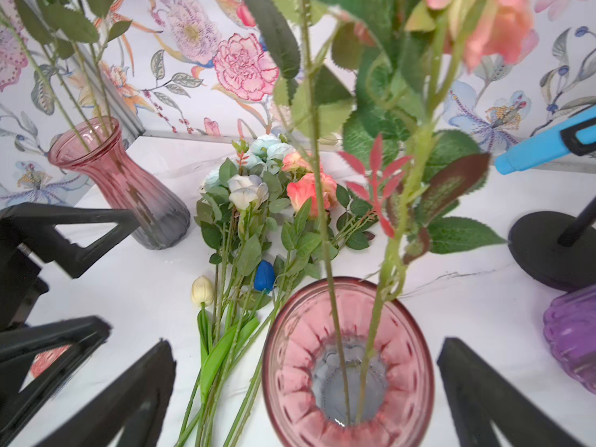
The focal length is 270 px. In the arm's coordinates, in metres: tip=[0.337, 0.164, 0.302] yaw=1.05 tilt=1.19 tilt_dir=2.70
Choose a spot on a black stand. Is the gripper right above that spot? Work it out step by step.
Black stand: pixel (559, 250)
Spot straight below the gripper: (353, 430)
Gap right in the image ≈ 0.295 m
Gap up in the image ≈ 0.179 m
Image right, in the arm's axes = (cos(yaw), sin(yaw)) = (cos(1.05), sin(1.05)) = (0.498, 0.867)
Image up, in the arm's axes = (-sin(yaw), cos(yaw)) = (-0.867, 0.498)
Move = gap right × image right + gap up × image up = 0.295 × (0.498, 0.867) + 0.179 × (-0.867, 0.498) = (-0.008, 0.345) m
Target = tip + move = (0.337, 0.164) + (-0.008, 0.345) = (0.329, 0.509) m
Distance to move = √((-0.008)² + 0.345²) = 0.345 m
Lined up (within 0.02 m)? 0.345 ≥ 0.02, so no
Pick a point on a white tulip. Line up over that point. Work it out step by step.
White tulip: pixel (202, 290)
Spot straight below the gripper: (353, 430)
Gap right in the image ≈ -0.211 m
Gap up in the image ≈ 0.157 m
Image right, in the arm's axes = (cos(yaw), sin(yaw)) = (cos(1.05), sin(1.05)) = (0.498, 0.867)
Image up, in the arm's axes = (-sin(yaw), cos(yaw)) = (-0.867, 0.498)
Move = gap right × image right + gap up × image up = -0.211 × (0.498, 0.867) + 0.157 × (-0.867, 0.498) = (-0.241, -0.105) m
Target = tip + move = (0.337, 0.164) + (-0.241, -0.105) = (0.096, 0.059) m
Distance to move = √((-0.241)² + (-0.105)²) = 0.263 m
Lined up to begin with (within 0.02 m)? 0.263 ≥ 0.02, so no
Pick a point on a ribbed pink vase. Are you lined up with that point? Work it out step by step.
Ribbed pink vase: pixel (130, 188)
Spot straight below the gripper: (353, 430)
Gap right in the image ≈ -0.317 m
Gap up in the image ≈ 0.278 m
Image right, in the arm's axes = (cos(yaw), sin(yaw)) = (cos(1.05), sin(1.05)) = (0.498, 0.867)
Image up, in the arm's axes = (-sin(yaw), cos(yaw)) = (-0.867, 0.498)
Move = gap right × image right + gap up × image up = -0.317 × (0.498, 0.867) + 0.278 × (-0.867, 0.498) = (-0.399, -0.136) m
Target = tip + move = (0.337, 0.164) + (-0.399, -0.136) = (-0.062, 0.028) m
Distance to move = √((-0.399)² + (-0.136)²) = 0.422 m
Lined up (within 0.02 m)? 0.422 ≥ 0.02, so no
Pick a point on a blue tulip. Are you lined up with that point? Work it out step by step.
Blue tulip: pixel (264, 276)
Spot straight below the gripper: (353, 430)
Gap right in the image ≈ -0.113 m
Gap up in the image ≈ 0.169 m
Image right, in the arm's axes = (cos(yaw), sin(yaw)) = (cos(1.05), sin(1.05)) = (0.498, 0.867)
Image up, in the arm's axes = (-sin(yaw), cos(yaw)) = (-0.867, 0.498)
Move = gap right × image right + gap up × image up = -0.113 × (0.498, 0.867) + 0.169 × (-0.867, 0.498) = (-0.203, -0.014) m
Target = tip + move = (0.337, 0.164) + (-0.203, -0.014) = (0.134, 0.150) m
Distance to move = √((-0.203)² + (-0.014)²) = 0.203 m
Lined up (within 0.02 m)? 0.203 ≥ 0.02, so no
